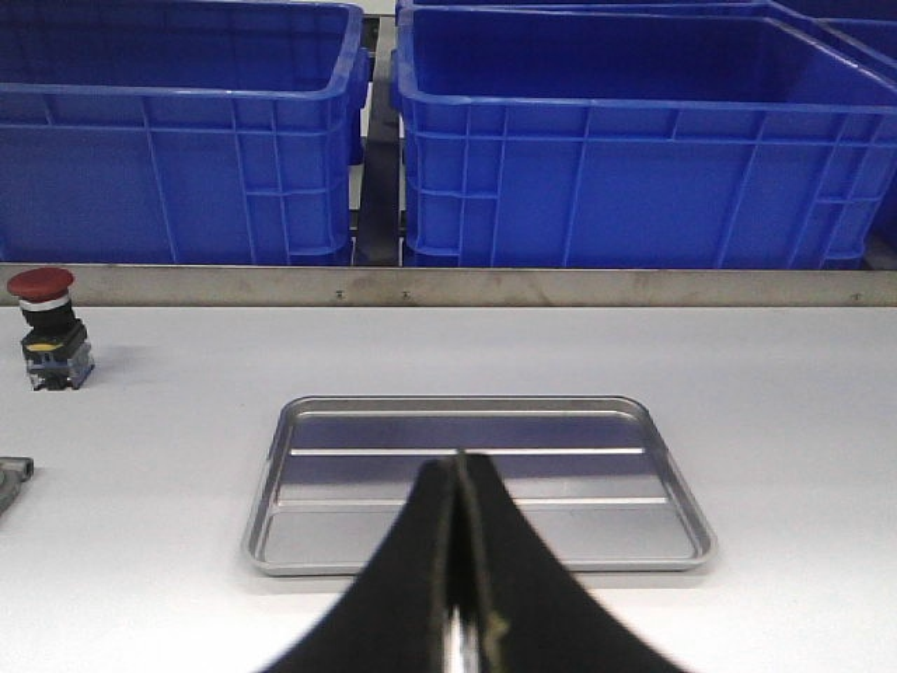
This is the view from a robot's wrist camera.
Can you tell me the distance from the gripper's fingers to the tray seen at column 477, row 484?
Distance is 0.7 inches.
